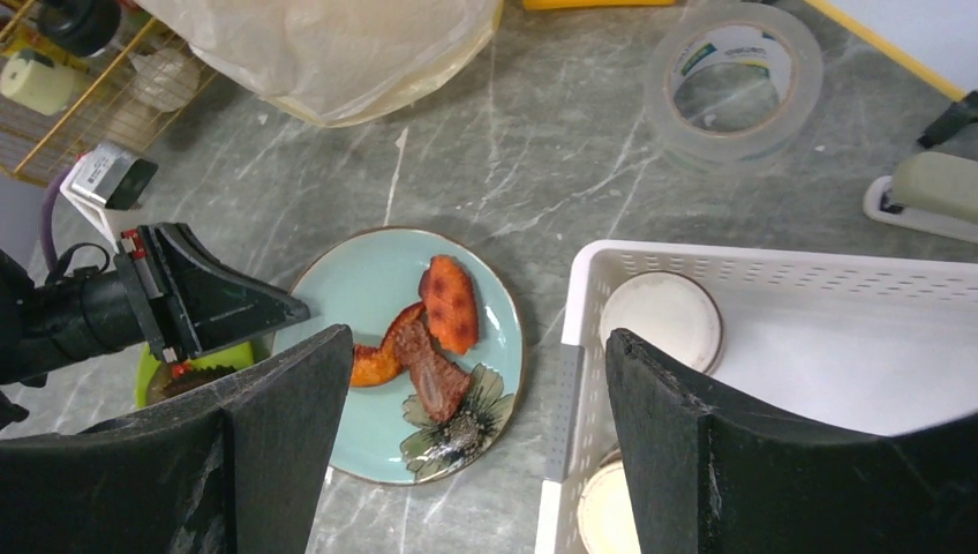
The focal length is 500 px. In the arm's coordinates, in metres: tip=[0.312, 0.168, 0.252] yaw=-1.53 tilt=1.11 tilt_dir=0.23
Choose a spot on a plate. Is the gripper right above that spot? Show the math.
Plate: pixel (396, 449)
Going straight down, the gripper lands at: (588, 358)
Error right in the image ≈ -0.166 m
Error up in the image ≈ -0.066 m
Image right, in the arm's axes = (cos(yaw), sin(yaw)) = (cos(-1.53), sin(-1.53)) = (0.041, -0.999)
Image up, in the arm's axes = (-sin(yaw), cos(yaw)) = (0.999, 0.041)
Move = error right * image right + error up * image up = -0.166 * (0.041, -0.999) + (-0.066) * (0.999, 0.041) = (-0.073, 0.163) m
Target = tip + move = (0.312, 0.168) + (-0.073, 0.163) = (0.239, 0.331) m
Distance to move = sqrt((-0.073)^2 + 0.163^2) = 0.179 m
Lined up (within 0.02 m)? 0.179 >= 0.02, so no
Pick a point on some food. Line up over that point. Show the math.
Food: pixel (446, 293)
Going straight down, the gripper lands at: (588, 358)
Error right in the image ≈ -0.111 m
Error up in the image ≈ 0.052 m
Image right, in the arm's axes = (cos(yaw), sin(yaw)) = (cos(-1.53), sin(-1.53)) = (0.041, -0.999)
Image up, in the arm's axes = (-sin(yaw), cos(yaw)) = (0.999, 0.041)
Move = error right * image right + error up * image up = -0.111 * (0.041, -0.999) + 0.052 * (0.999, 0.041) = (0.047, 0.113) m
Target = tip + move = (0.312, 0.168) + (0.047, 0.113) = (0.359, 0.281) m
Distance to move = sqrt(0.047^2 + 0.113^2) = 0.122 m
Lined up before the move (within 0.02 m)? 0.122 >= 0.02, so no
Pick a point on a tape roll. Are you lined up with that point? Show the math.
Tape roll: pixel (738, 34)
Going straight down, the gripper lands at: (588, 358)
Error right in the image ≈ 0.106 m
Error up in the image ≈ 0.218 m
Image right, in the arm's axes = (cos(yaw), sin(yaw)) = (cos(-1.53), sin(-1.53)) = (0.041, -0.999)
Image up, in the arm's axes = (-sin(yaw), cos(yaw)) = (0.999, 0.041)
Move = error right * image right + error up * image up = 0.106 * (0.041, -0.999) + 0.218 * (0.999, 0.041) = (0.222, -0.097) m
Target = tip + move = (0.312, 0.168) + (0.222, -0.097) = (0.534, 0.071) m
Distance to move = sqrt(0.222^2 + (-0.097)^2) = 0.242 m
Lined up (within 0.02 m)? 0.242 >= 0.02, so no
